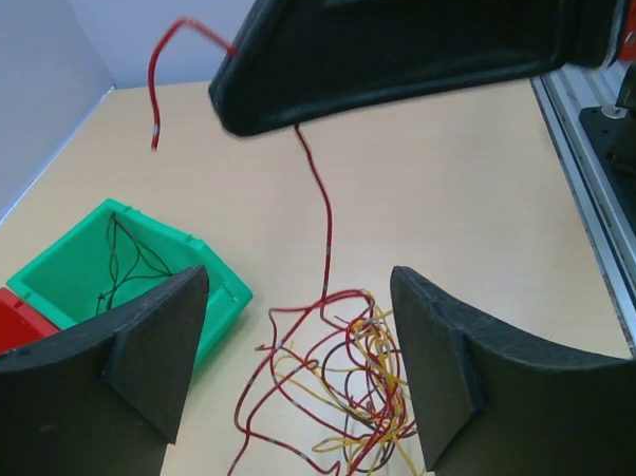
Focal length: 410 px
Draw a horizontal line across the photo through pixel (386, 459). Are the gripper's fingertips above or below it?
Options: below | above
above
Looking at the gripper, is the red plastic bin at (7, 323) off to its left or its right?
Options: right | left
left
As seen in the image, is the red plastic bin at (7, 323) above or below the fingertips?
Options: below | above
below
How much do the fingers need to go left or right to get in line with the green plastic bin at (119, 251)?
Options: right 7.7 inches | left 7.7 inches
left 7.7 inches
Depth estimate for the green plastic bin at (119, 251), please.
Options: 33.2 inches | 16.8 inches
16.8 inches
